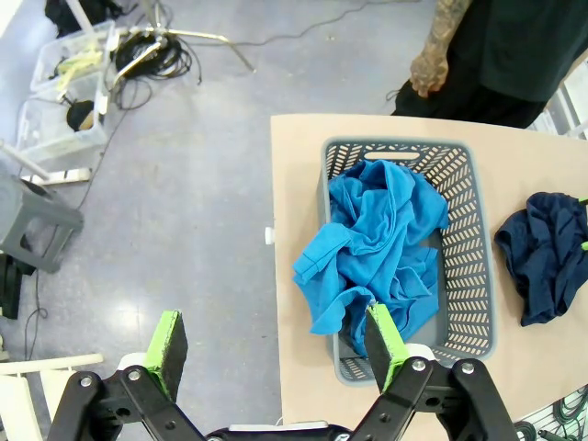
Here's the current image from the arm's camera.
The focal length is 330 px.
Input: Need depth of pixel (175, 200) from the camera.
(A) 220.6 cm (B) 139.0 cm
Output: B
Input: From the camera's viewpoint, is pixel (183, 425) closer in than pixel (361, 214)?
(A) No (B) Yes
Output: B
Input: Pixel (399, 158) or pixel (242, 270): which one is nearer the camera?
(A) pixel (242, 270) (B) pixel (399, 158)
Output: B
